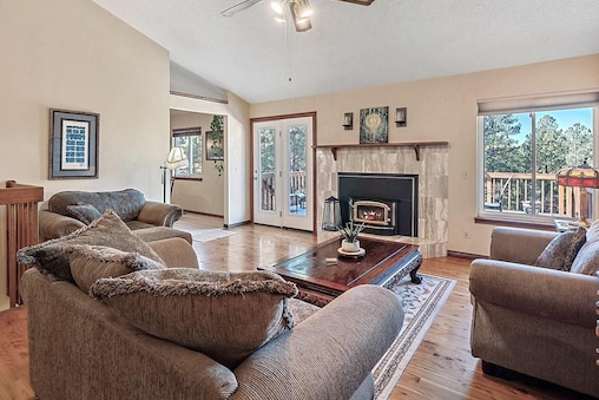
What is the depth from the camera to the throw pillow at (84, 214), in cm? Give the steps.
Opposite edges: (69, 205), (97, 220)
True size across the line of sight ≈ 29.9 cm
Apparent size = √((97 − 69)² + (220 − 205)²) = 32 px
Focal length ≈ 340 px
Depth = focal length × true size / apparent size = 340 × 29.9 / 32 = 317.7 cm
